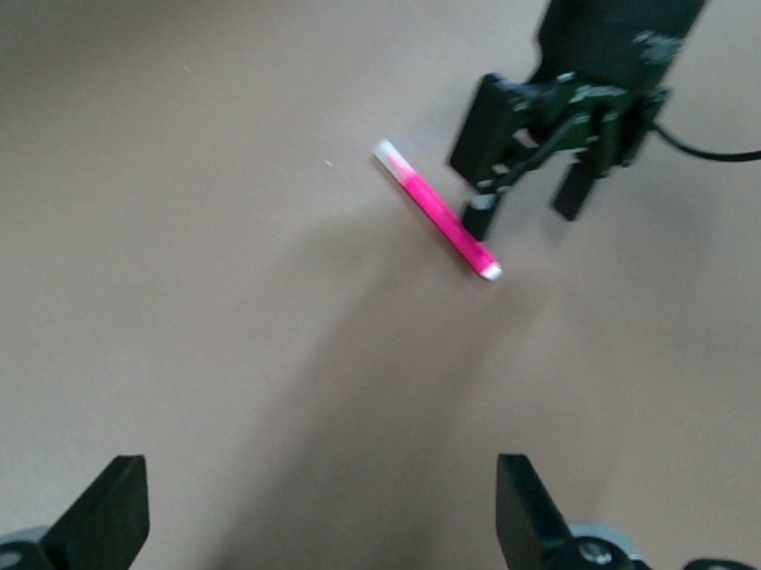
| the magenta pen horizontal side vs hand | Right. |
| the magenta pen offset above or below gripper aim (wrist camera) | 0.059 meters up. |
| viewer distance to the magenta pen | 0.447 meters. |
